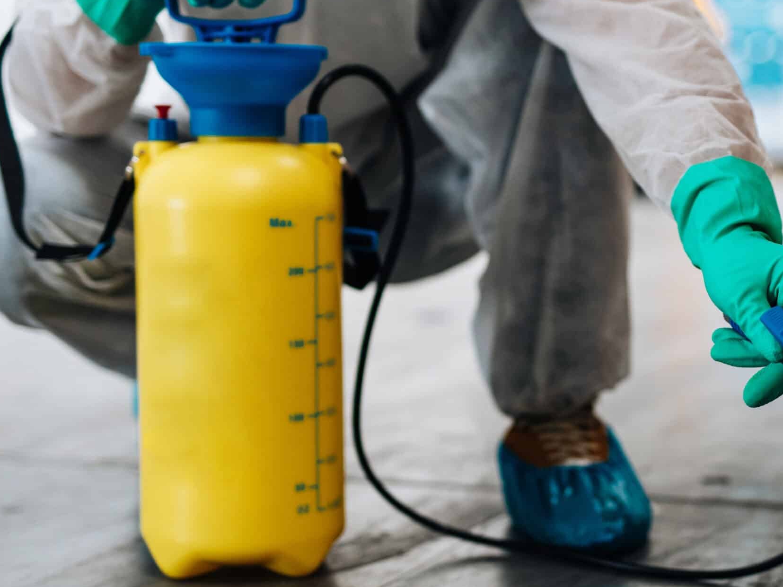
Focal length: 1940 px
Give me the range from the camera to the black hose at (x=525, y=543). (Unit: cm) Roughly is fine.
204 cm
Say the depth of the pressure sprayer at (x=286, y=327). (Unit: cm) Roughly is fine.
184 cm
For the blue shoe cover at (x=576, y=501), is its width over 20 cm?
No
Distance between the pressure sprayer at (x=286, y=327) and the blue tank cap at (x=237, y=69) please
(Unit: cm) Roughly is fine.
24 cm
